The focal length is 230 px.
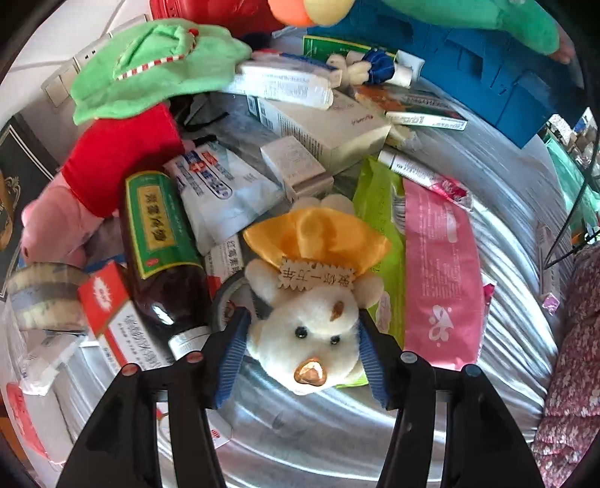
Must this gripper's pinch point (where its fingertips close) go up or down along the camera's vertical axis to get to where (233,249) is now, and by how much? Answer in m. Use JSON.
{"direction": "up", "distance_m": 0.038}

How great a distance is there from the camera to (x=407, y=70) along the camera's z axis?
22.1 centimetres

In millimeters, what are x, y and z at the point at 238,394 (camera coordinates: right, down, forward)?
(-38, 88, 123)

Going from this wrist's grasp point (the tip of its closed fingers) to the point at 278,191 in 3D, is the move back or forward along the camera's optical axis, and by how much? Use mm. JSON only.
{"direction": "forward", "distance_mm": 29}

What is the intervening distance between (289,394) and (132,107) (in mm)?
234

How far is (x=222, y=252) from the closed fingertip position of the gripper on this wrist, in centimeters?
6.2

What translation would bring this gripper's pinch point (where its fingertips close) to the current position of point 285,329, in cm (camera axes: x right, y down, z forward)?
(-0.6, -0.2, -3.4)

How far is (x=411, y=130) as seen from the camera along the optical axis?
7.81 inches

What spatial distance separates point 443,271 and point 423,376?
0.098 meters

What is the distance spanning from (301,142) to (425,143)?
14.3cm

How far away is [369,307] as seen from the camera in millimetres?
121

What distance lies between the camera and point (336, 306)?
0.309ft

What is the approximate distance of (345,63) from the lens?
0.204 meters

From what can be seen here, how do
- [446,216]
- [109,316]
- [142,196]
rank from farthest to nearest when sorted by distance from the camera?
1. [446,216]
2. [142,196]
3. [109,316]

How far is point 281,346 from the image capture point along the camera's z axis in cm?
9.4

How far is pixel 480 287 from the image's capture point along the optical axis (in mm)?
128

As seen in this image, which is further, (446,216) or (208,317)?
(446,216)

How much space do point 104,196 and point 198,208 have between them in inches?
3.72

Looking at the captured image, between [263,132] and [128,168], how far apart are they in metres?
0.134

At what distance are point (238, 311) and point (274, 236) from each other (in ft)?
0.131

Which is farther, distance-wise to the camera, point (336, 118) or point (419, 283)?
point (336, 118)

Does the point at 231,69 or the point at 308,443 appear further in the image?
the point at 231,69

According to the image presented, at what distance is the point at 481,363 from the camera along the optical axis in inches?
4.82

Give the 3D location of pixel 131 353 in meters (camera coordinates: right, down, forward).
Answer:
(-0.097, 0.058, 0.099)

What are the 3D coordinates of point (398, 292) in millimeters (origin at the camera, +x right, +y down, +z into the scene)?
(60, 23, 128)

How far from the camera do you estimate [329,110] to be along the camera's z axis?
17.5cm

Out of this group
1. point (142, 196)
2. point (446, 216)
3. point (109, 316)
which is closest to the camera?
point (109, 316)
